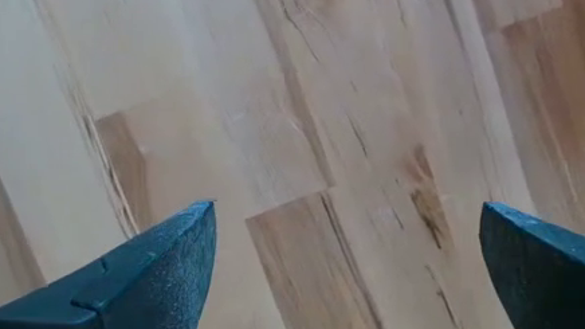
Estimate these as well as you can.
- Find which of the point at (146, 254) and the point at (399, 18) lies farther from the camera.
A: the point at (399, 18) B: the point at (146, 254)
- A
